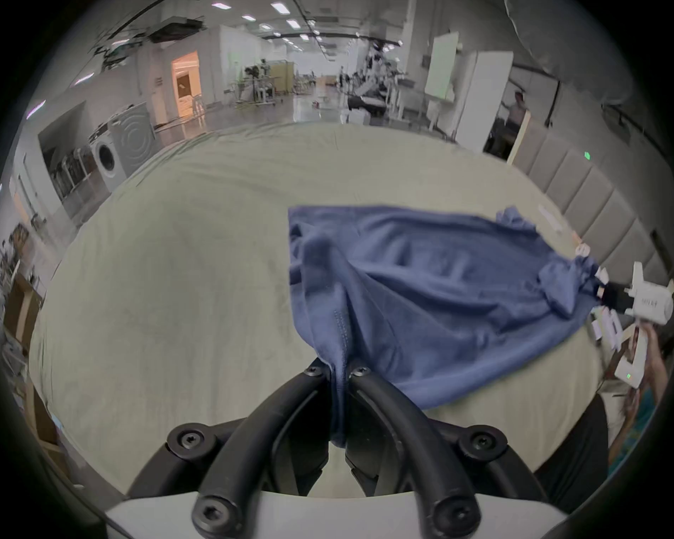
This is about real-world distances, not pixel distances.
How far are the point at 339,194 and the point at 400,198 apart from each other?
118mm

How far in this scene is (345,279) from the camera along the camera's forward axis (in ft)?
0.586

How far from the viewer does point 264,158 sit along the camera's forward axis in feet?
1.438

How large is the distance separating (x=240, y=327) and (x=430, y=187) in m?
0.462

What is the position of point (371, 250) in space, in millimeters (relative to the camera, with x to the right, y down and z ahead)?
(42, -23, 240)

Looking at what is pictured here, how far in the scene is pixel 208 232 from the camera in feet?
0.885

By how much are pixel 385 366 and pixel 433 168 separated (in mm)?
560

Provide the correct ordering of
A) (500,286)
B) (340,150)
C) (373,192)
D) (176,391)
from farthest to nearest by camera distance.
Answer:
1. (340,150)
2. (373,192)
3. (500,286)
4. (176,391)

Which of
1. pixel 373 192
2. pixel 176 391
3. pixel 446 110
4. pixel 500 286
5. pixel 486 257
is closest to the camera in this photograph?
pixel 176 391

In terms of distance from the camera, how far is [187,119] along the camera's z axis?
3496 millimetres

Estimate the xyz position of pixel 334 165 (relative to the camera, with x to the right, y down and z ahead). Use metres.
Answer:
(-0.007, -0.239, 0.426)

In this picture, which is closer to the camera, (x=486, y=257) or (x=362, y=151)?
(x=486, y=257)

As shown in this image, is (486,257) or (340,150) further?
(340,150)

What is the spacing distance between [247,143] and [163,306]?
561mm

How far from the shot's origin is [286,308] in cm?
21.0

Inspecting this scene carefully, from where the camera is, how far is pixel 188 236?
0.862 ft

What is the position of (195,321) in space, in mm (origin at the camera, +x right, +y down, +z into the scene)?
(-160, 59, 187)

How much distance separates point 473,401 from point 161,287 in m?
0.408

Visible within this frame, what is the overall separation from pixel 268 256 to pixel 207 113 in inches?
257.97

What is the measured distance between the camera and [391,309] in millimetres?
184

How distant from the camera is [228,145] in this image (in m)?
0.515

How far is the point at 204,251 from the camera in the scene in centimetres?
24.8
